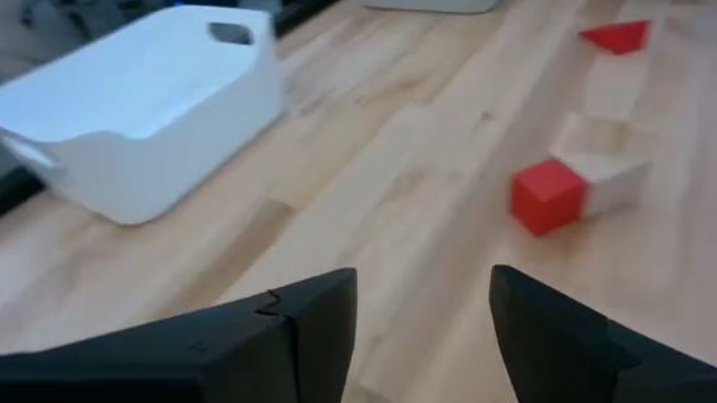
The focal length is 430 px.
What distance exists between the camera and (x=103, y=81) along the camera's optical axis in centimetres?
38.9

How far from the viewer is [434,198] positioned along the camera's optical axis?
28.8 centimetres

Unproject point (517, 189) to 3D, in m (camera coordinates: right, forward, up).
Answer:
(0.095, 0.249, 0.007)

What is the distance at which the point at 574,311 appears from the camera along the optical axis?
0.247ft

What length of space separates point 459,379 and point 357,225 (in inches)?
4.72

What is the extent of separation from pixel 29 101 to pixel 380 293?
1.031ft

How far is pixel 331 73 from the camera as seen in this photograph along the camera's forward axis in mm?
452

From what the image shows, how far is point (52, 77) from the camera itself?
35.5cm

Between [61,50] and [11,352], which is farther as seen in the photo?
[61,50]

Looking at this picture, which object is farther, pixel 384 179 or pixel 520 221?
pixel 384 179

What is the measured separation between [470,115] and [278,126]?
0.554 ft

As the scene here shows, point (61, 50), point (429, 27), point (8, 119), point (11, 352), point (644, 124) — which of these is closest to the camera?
point (11, 352)

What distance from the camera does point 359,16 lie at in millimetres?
558

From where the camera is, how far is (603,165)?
24.0cm

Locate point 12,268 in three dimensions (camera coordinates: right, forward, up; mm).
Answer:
(-241, 309, -47)

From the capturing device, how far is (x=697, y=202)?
246mm

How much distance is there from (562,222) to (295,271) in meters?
0.163

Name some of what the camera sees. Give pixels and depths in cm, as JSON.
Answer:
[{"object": "pale wood block", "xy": [610, 183], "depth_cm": 23.5}, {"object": "red cube", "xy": [547, 194], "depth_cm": 23.2}]
